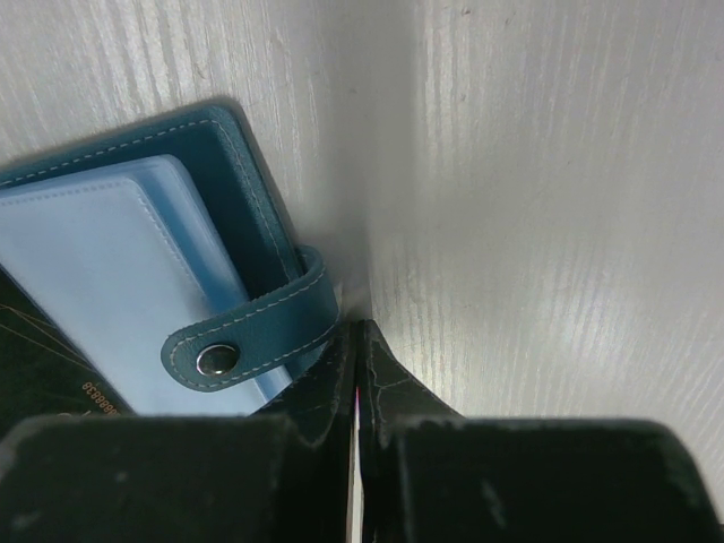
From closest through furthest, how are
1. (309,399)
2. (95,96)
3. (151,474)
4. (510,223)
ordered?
1. (151,474)
2. (309,399)
3. (95,96)
4. (510,223)

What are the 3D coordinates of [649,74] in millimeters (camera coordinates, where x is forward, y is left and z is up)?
(110, -65, 45)

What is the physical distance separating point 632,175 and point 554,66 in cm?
3.8

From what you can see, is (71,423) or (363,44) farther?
(363,44)

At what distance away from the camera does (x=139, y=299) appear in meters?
0.125

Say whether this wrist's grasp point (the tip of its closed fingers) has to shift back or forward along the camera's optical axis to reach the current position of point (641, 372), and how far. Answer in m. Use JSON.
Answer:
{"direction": "forward", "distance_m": 0.020}

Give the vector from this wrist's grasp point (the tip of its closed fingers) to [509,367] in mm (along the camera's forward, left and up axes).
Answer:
(15, -52, -15)

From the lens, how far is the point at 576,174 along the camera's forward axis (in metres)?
0.124

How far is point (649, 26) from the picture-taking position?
0.104m

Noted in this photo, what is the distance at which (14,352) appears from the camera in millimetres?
129

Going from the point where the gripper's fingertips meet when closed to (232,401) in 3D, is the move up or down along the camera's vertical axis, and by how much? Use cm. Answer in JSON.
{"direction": "down", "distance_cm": 2.1}

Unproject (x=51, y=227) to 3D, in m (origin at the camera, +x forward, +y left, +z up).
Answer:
(0.114, 0.073, 0.010)

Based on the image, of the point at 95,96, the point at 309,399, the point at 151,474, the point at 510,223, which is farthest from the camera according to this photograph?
the point at 510,223

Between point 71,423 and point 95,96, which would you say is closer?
point 71,423

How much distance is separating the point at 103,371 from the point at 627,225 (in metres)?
0.152

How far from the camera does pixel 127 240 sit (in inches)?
4.56

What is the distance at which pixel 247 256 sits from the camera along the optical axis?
124 mm

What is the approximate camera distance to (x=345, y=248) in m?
0.133

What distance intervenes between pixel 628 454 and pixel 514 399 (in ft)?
0.493

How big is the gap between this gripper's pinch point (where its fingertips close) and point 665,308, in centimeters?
9.7

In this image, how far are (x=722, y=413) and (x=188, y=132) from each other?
8.29 inches

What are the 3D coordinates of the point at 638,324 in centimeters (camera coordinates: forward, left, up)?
(15.5, -8.8, -1.7)

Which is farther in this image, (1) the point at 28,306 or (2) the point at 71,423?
(1) the point at 28,306

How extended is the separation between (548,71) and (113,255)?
4.33 inches

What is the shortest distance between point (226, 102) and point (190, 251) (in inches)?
1.41

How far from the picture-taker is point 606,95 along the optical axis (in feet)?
0.369

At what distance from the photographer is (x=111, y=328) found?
13.0 cm
